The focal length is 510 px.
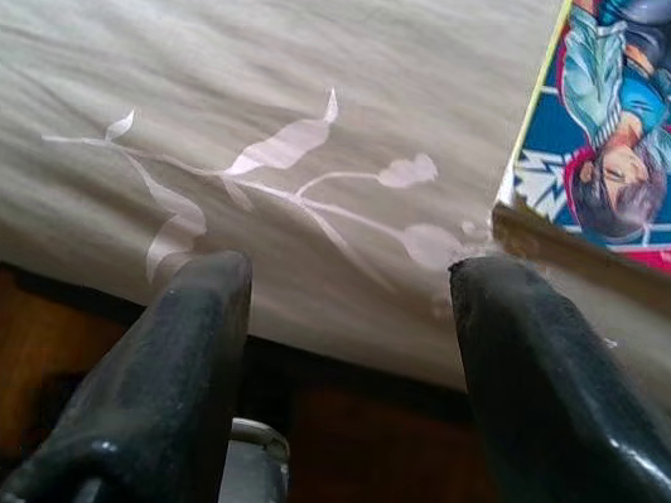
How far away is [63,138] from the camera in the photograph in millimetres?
261

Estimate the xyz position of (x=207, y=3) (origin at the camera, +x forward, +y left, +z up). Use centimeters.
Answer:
(26.9, 7.0, 13.5)

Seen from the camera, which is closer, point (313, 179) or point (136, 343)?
point (136, 343)

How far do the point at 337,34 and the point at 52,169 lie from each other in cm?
16.9

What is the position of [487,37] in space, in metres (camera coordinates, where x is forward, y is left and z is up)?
(0.273, -0.082, 0.117)

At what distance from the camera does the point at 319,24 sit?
27.0 cm

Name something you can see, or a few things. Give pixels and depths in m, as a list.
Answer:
- comic book (652, 95): 0.263 m

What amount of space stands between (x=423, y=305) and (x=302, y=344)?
0.076 m

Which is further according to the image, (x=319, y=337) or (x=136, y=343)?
(x=319, y=337)

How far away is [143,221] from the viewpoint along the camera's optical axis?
26.9cm

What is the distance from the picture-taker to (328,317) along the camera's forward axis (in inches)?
11.24

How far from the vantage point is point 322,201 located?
0.262 meters

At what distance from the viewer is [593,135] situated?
0.257 metres

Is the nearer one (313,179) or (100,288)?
(313,179)

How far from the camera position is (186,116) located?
10.33 inches

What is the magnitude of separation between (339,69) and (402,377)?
0.601ft

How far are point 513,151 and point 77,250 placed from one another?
0.245 metres

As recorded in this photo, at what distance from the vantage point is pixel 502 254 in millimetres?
261
